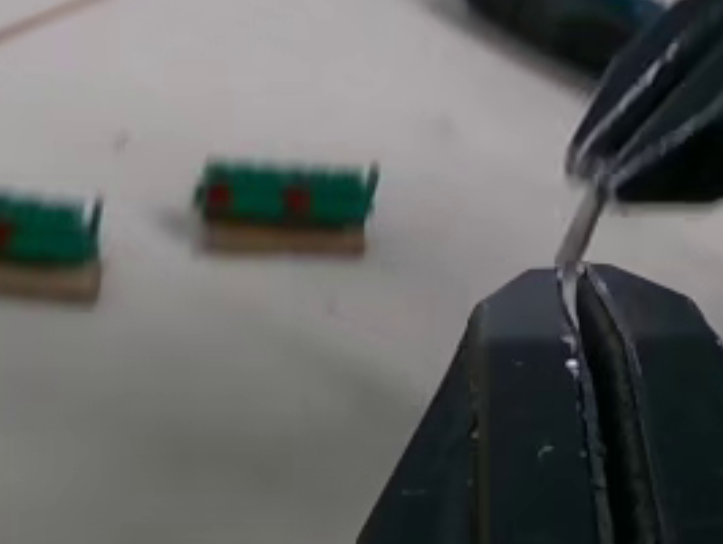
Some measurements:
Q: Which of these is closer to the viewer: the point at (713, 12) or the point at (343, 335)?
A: The nearer one is the point at (713, 12).
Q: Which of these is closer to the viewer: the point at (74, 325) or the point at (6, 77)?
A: The nearer one is the point at (74, 325).
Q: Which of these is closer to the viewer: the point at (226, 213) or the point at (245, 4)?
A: The nearer one is the point at (226, 213).
